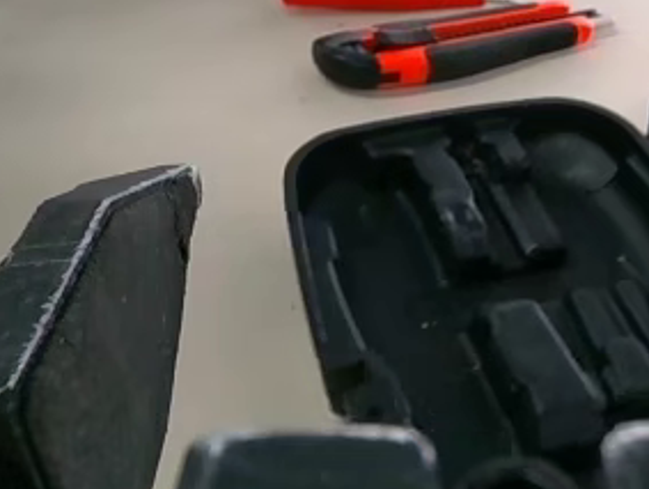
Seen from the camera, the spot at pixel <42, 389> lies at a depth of 6 cm.
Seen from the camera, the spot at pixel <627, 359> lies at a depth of 26 cm.
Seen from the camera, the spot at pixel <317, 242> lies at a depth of 30 cm.
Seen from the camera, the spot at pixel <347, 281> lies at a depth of 30 cm.
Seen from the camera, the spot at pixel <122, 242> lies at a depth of 8 cm.
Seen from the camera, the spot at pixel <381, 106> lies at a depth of 38 cm.
